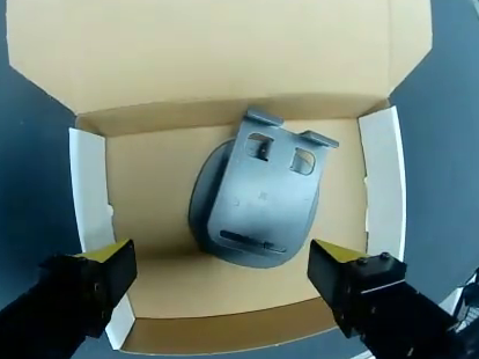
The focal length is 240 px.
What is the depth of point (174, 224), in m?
0.159
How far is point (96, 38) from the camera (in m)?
0.101
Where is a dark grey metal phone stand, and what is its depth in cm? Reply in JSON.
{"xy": [255, 192], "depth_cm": 14.3}
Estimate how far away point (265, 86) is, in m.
0.125
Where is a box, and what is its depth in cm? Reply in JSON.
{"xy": [181, 1], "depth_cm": 9.9}
